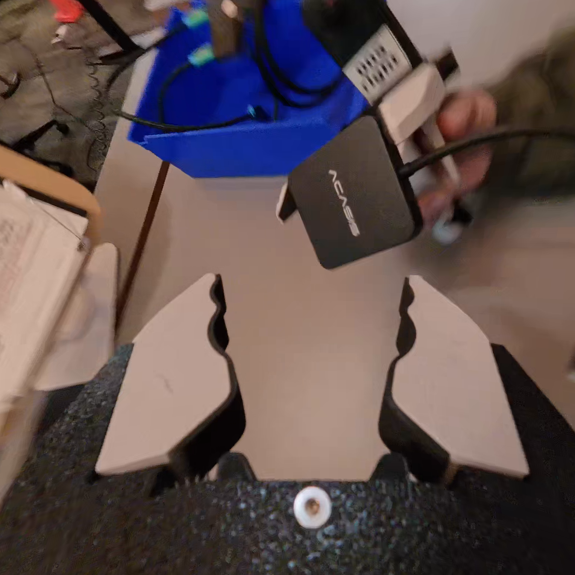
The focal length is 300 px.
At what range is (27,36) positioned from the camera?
9.896ft

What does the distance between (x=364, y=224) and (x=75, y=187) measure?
0.409 metres

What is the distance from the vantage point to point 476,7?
362 millimetres

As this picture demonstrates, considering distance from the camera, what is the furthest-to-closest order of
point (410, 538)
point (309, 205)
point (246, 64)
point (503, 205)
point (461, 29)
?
1. point (246, 64)
2. point (461, 29)
3. point (503, 205)
4. point (309, 205)
5. point (410, 538)

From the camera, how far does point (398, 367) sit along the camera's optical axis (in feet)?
0.252

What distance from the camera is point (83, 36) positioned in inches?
100.52

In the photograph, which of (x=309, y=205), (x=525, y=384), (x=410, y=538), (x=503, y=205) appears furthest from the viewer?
(x=503, y=205)

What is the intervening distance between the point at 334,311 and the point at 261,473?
19.3cm

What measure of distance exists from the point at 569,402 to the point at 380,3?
33.2 cm

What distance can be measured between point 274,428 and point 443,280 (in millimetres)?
242

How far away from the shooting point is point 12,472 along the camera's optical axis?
1.608 feet

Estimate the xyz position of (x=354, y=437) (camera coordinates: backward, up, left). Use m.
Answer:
(-0.295, -0.153, -0.068)

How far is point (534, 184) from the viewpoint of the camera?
0.260 m

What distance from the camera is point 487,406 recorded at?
0.065 meters

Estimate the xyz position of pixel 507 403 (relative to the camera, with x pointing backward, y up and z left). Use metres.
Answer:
(-0.065, -0.027, -0.051)

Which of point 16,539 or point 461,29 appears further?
point 461,29

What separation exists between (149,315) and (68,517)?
444mm

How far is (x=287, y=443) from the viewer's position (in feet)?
1.057

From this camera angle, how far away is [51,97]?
251.2 cm

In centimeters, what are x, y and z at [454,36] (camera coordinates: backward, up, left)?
(-36.5, 30.5, -20.6)

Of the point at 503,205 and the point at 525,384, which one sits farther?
the point at 503,205

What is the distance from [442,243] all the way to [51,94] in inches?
127.49

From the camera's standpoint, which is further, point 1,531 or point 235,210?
point 235,210
